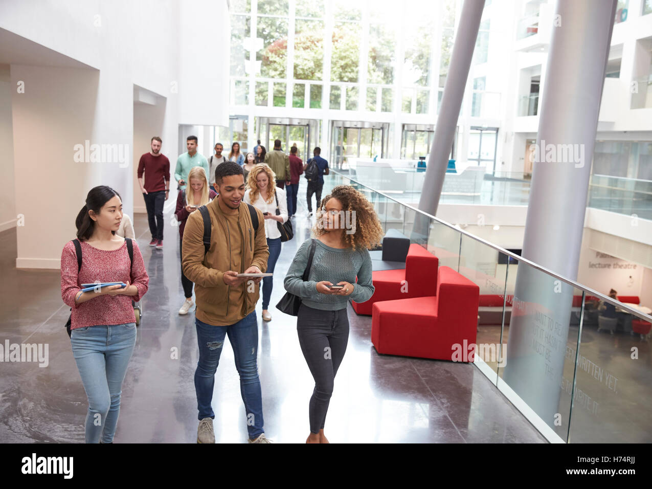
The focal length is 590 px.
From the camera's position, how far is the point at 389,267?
28.1 ft

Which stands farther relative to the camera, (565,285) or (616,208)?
(616,208)

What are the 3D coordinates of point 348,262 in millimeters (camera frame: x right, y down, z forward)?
(147, 115, 3830)

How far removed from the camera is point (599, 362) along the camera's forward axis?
409 cm

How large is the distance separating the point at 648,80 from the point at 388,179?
10665mm

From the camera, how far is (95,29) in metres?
8.41

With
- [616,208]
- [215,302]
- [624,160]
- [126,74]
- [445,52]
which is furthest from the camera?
[445,52]

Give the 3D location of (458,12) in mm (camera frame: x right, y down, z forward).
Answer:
(6921, -12144, 30567)

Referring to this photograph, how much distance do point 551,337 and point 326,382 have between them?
214 cm

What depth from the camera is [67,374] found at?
5.21 m

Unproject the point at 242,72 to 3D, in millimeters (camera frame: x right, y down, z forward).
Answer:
(-4219, -8685, 29658)

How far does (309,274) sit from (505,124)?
30.6m

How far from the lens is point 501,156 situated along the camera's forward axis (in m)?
32.4

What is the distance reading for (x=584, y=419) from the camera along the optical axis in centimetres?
416

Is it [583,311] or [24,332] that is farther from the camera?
[24,332]

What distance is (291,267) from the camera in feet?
12.6

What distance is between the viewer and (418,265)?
7452mm

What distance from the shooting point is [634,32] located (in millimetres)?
21533

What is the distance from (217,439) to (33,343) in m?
2.83

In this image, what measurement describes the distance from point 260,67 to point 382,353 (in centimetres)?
2617

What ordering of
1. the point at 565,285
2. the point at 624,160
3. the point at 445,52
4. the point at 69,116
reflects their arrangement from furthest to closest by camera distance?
1. the point at 445,52
2. the point at 624,160
3. the point at 69,116
4. the point at 565,285

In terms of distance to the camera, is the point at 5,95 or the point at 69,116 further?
the point at 5,95

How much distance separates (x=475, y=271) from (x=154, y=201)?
6652 millimetres
